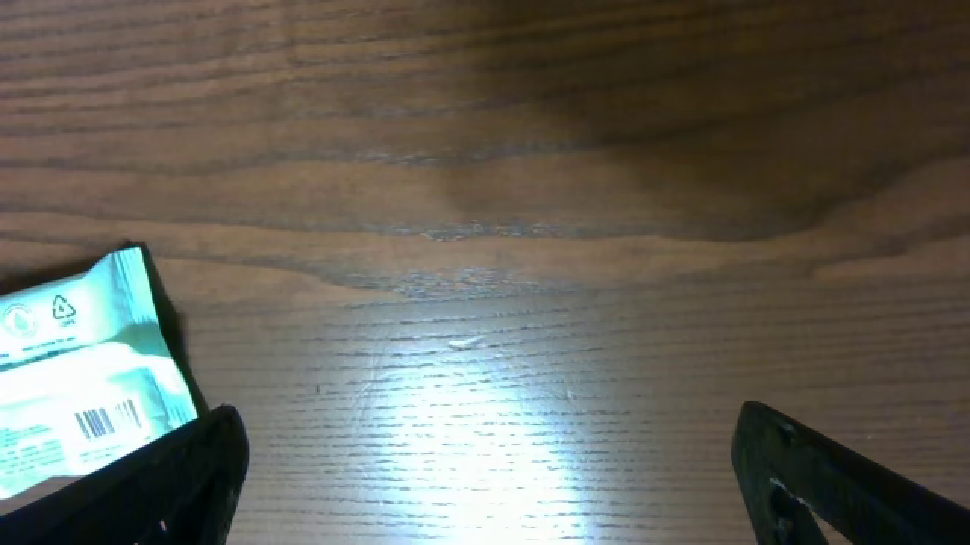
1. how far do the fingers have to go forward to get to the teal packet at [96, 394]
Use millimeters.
Roughly 73 millimeters ahead of the tips.
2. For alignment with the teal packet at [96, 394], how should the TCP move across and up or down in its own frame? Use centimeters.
Go 14.4 centimeters left and 4.7 centimeters down.
